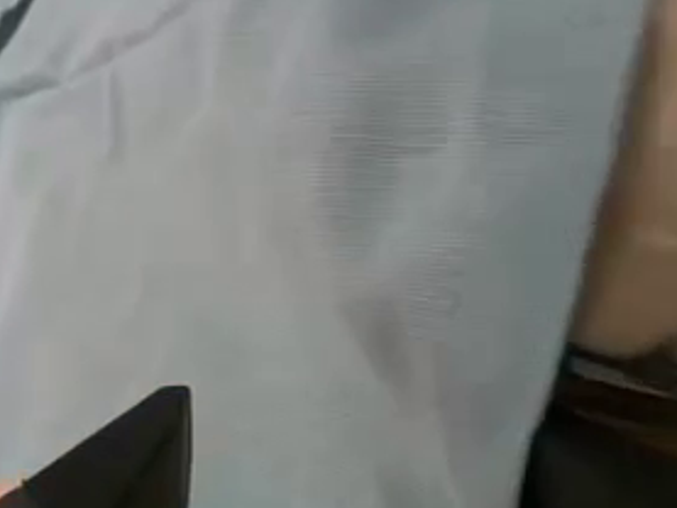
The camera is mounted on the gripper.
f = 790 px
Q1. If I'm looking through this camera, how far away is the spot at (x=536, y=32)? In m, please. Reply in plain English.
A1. Roughly 0.124m from the viewpoint.

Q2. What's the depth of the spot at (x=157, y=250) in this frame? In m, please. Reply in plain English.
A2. I'd estimate 0.170m.

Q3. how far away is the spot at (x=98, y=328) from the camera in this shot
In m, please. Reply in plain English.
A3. That's 0.176m.

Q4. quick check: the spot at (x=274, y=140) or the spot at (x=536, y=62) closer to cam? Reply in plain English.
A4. The spot at (x=536, y=62) is closer to the camera.

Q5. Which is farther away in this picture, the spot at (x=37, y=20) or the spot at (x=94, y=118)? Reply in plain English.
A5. The spot at (x=37, y=20), I'd say.

